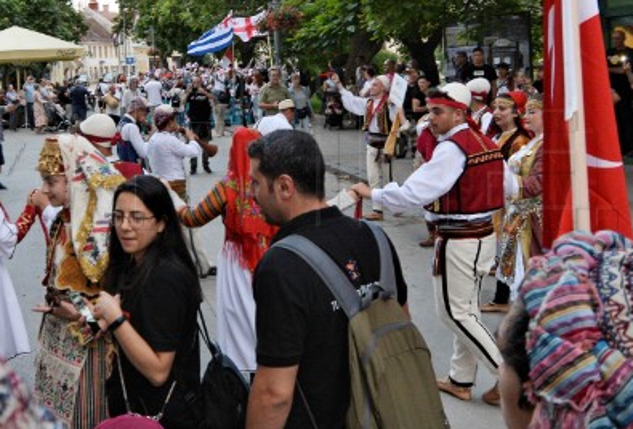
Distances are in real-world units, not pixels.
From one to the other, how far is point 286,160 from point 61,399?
4.81 feet

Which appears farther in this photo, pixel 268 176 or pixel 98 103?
pixel 98 103

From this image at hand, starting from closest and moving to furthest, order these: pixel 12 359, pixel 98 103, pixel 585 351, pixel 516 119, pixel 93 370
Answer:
pixel 585 351 < pixel 93 370 < pixel 12 359 < pixel 516 119 < pixel 98 103

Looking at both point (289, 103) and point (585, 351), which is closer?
point (585, 351)

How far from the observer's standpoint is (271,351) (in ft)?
9.50

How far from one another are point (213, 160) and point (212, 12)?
17436 millimetres

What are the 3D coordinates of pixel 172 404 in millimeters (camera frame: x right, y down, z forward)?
(-528, 690, 3546)

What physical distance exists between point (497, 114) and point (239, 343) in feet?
14.6

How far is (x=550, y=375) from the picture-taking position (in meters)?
1.76

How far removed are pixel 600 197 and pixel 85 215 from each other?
7.33 ft

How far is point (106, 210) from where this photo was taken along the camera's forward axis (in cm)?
431

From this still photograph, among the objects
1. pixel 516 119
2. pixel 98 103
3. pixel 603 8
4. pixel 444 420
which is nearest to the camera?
pixel 444 420

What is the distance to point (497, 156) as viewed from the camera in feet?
21.2

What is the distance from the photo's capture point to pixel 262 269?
2.99 m

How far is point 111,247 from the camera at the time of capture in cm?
396

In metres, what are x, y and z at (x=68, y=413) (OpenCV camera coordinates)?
(-0.99, 0.79, 3.83)

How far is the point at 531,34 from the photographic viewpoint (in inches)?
806

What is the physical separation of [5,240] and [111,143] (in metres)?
1.46

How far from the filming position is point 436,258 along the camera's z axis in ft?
21.2

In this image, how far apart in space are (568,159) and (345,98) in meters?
13.3

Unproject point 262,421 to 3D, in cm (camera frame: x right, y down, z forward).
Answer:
(-17, 62, 294)

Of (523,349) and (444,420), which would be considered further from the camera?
(444,420)

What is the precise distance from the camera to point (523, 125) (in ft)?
30.5
